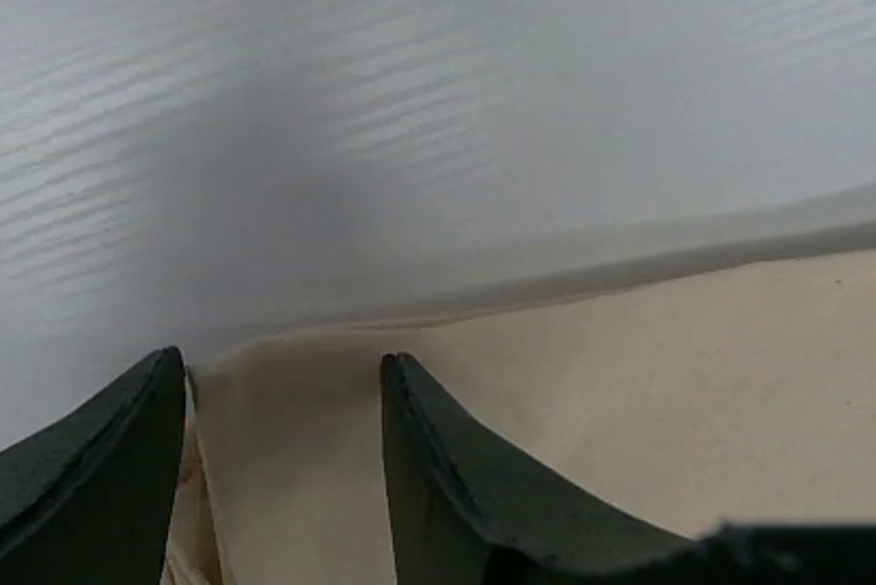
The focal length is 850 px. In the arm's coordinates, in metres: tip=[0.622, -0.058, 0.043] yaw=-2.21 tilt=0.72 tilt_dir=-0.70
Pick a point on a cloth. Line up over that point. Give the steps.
Cloth: pixel (818, 389)
Going straight down, the gripper lands at: (283, 343)
Error right in the picture: about 0.113 m
Error up in the picture: about -0.012 m
Picture right, in the arm's axes = (cos(yaw), sin(yaw)) = (cos(-2.21), sin(-2.21)) = (-0.597, -0.803)
Picture up, in the arm's axes = (-sin(yaw), cos(yaw)) = (0.803, -0.597)
Move = error right * picture right + error up * picture up = 0.113 * (-0.597, -0.803) + (-0.012) * (0.803, -0.597) = (-0.077, -0.084) m
Goal = tip + move = (0.622, -0.058) + (-0.077, -0.084) = (0.545, -0.142) m
Length of the move = sqrt((-0.077)^2 + (-0.084)^2) = 0.114 m
Lined up before moving (within 0.02 m)? 0.114 >= 0.02, so no
